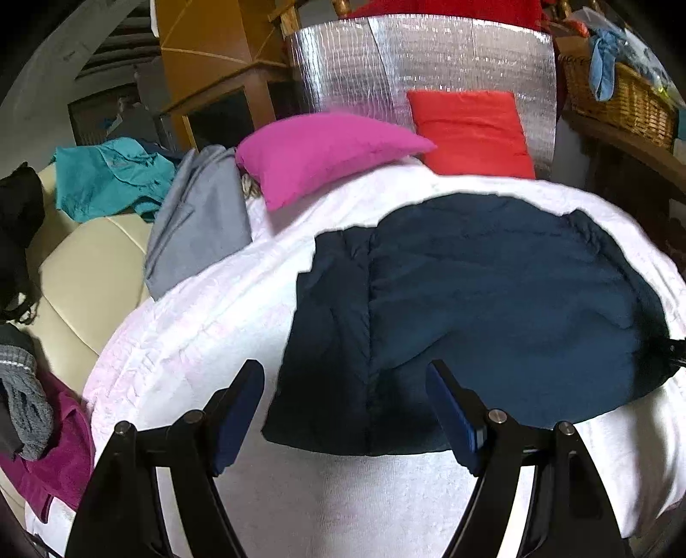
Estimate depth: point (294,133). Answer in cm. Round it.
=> 46
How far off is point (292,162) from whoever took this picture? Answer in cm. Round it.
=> 42
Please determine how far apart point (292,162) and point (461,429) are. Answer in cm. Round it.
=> 47
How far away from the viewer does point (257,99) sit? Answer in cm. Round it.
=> 64
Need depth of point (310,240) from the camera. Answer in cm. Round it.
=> 48
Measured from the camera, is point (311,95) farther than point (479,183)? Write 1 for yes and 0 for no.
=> 1
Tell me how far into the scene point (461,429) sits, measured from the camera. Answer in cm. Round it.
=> 7
